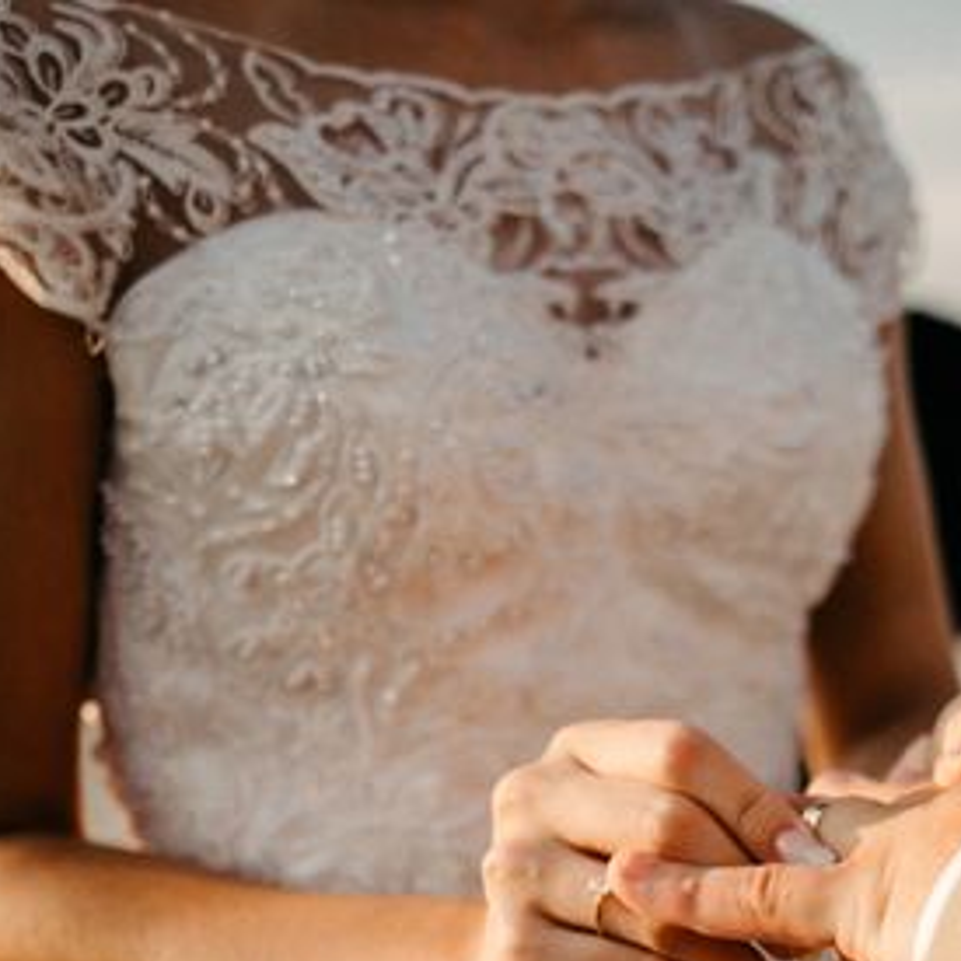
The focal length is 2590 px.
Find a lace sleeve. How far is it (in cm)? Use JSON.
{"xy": [847, 179], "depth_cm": 99.8}
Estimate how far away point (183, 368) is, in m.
0.830
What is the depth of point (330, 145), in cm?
86.7
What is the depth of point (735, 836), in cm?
71.0
